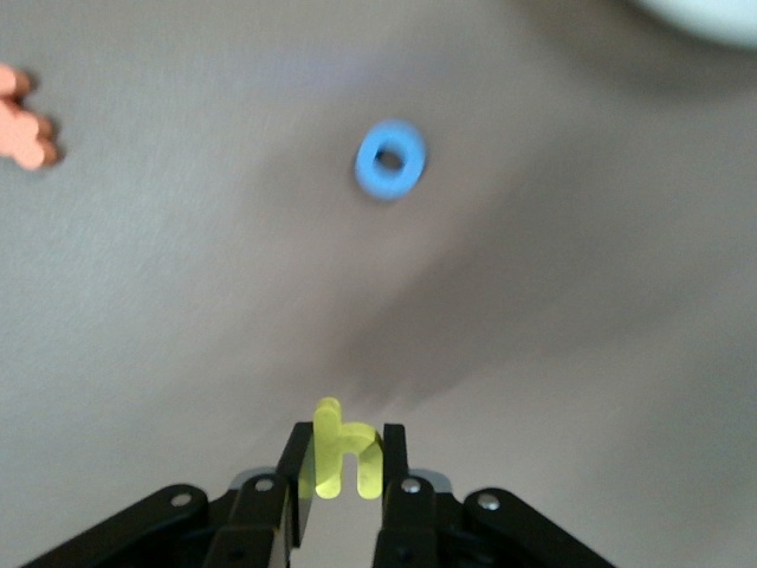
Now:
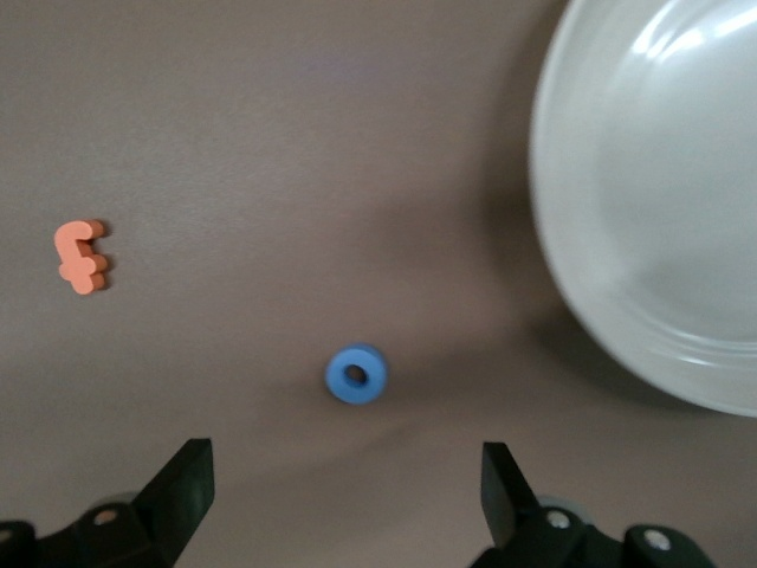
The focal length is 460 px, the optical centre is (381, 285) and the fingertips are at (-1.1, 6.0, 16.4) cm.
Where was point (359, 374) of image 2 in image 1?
[394, 160]
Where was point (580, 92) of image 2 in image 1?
out of view
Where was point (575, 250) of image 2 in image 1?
out of view
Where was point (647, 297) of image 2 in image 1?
out of view
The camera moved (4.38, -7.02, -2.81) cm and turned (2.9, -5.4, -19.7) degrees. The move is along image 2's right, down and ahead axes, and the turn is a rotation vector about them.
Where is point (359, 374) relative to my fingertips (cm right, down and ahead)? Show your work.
Match in image 1: (394, 160)
Lens distortion: small
Corrected for the turn = (394, 160) rotated by (-2.9, 5.4, 19.7) degrees = (474, 202)
Parallax in y = 202 − 374 = -172 px
Pixels from centre = 202 − 285 = -83 px
Depth = (focal length × move down − pixels from centre × move ahead) ÷ parallax = (460 × (-7.02) − (-83) × (-2.81)) ÷ (-172) = (-3229.2 − 233.23) ÷ (-172) = -3462.43 ÷ (-172) = 20.1 cm
Right of the camera = (x − centre x) × depth ÷ focal length = (359 − 381) × 20.1 ÷ 460 = -1.0 cm
Down from the camera = (y − centre y) × depth ÷ focal length = (374 − 285) × 20.1 ÷ 460 = 3.9 cm
Offset = (right, down, depth) − fingertips = (-1.0, 3.9, 20.1) − (-1.1, 6.0, 16.4) = (0.1, -2.1, 3.7) cm
Between the fingers? no
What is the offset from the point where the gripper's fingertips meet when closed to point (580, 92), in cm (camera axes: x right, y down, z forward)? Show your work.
Match in image 1: out of view, so can't triangulate
Estimated depth ≈ 16.0 cm
Right of the camera = (x − centre x) × depth ÷ focal length = (580 − 381) × 16.0 ÷ 460 = 6.9 cm
Down from the camera = (y − centre y) × depth ÷ focal length = (92 − 285) × 16.0 ÷ 460 = -6.7 cm
Offset = (right, down, depth) − fingertips = (6.9, -6.7, 16.0) − (-1.1, 6.0, 16.4) = (8.0, -12.7, -0.4) cm
Between the fingers? no
